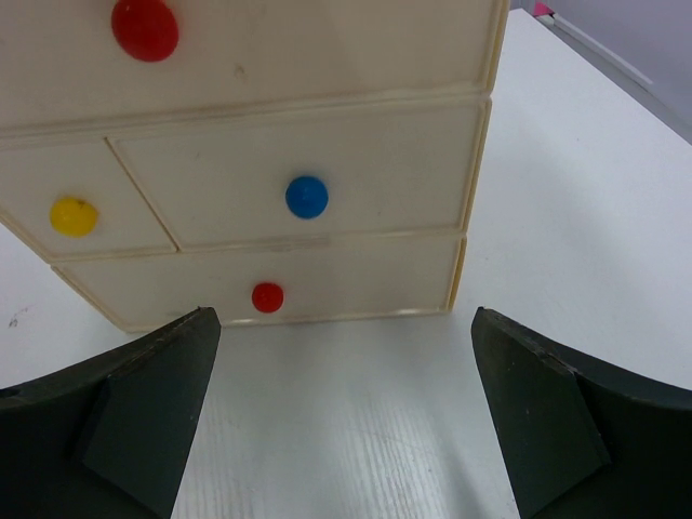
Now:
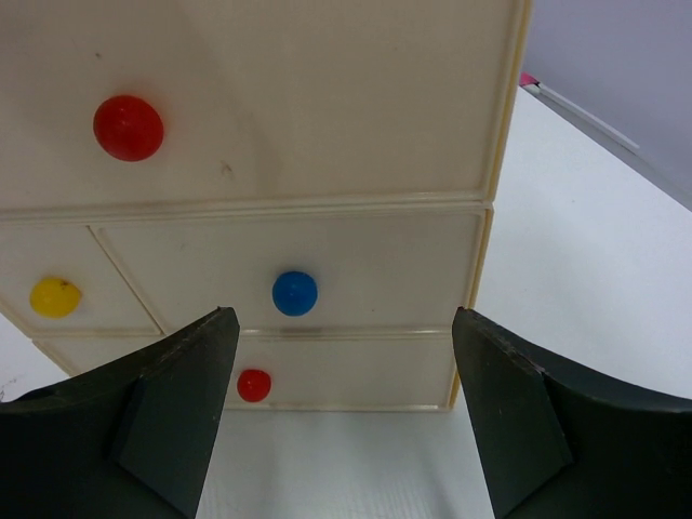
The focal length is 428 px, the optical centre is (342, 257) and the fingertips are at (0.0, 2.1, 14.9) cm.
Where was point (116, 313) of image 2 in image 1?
[133, 231]
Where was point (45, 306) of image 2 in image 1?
[64, 226]
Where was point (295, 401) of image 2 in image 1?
[306, 313]
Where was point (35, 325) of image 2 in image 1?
[53, 251]
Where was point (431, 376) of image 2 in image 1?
[433, 277]
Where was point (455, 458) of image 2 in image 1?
[452, 369]
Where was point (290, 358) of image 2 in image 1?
[302, 267]
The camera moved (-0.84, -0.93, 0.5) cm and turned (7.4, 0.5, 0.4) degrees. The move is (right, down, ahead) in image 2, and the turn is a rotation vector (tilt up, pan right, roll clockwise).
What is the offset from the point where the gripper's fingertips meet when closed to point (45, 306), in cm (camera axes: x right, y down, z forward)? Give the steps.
Same point in image 1: (64, 226)
Lens distortion: small
Corrected for the turn = (64, 226) rotated by (-7.4, -0.5, -0.4) degrees = (59, 283)
Disparity in y = 283 - 306 = -23 px
Pixels from centre = 283 - 257 = 26 px
Depth = (focal length * move down - pixels from centre * move ahead) / disparity = (428 * (-0.93) - 26 * 0.5) / (-23) = (-398.04 - 13) / (-23) = -411.04 / (-23) = 17.9 cm
Right of the camera: about -12.6 cm
Down from the camera: about 2.1 cm
From the fingertips = (right, down, depth) - fingertips = (-12.6, 2.1, 17.9) - (0.0, 2.1, 14.9) = (-12.6, 0.0, 3.0) cm
Between the fingers? no
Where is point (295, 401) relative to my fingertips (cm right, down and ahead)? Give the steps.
Same point in image 1: (306, 313)
Lens distortion: too large to triangulate
Depth by eye: about 26.0 cm
Right of the camera = (x - centre x) * depth / focal length = (295 - 342) * 26.0 / 428 = -2.9 cm
Down from the camera = (y - centre y) * depth / focal length = (401 - 257) * 26.0 / 428 = 8.7 cm
From the fingertips = (right, down, depth) - fingertips = (-2.9, 8.7, 26.0) - (0.0, 2.1, 14.9) = (-2.9, 6.6, 11.1) cm
Between the fingers? no
